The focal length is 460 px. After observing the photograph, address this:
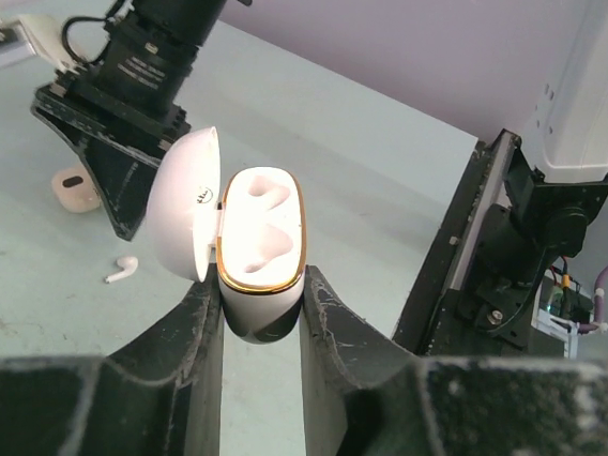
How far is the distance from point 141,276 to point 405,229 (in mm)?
290

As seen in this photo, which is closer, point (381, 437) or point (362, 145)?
point (381, 437)

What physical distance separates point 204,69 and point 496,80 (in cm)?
43.8

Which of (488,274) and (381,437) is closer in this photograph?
(381,437)

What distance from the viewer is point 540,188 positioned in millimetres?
395

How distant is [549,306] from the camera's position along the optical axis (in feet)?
1.611

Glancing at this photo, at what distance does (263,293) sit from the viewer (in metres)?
0.108

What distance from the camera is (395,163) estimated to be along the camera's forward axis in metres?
0.616

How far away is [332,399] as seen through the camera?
0.070 metres

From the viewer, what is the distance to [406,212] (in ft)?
1.805

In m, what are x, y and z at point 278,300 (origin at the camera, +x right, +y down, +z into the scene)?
(-0.006, 0.017, 0.111)

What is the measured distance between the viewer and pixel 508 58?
2.237 feet

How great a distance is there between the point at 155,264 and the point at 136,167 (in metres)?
0.116

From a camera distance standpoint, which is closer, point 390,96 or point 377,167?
point 377,167

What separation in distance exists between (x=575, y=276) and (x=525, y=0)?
1.231 feet

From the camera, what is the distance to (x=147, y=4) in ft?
0.942

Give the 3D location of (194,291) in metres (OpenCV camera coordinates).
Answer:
(-0.028, 0.016, 0.116)

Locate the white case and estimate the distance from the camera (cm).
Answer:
(259, 242), 11.6 cm
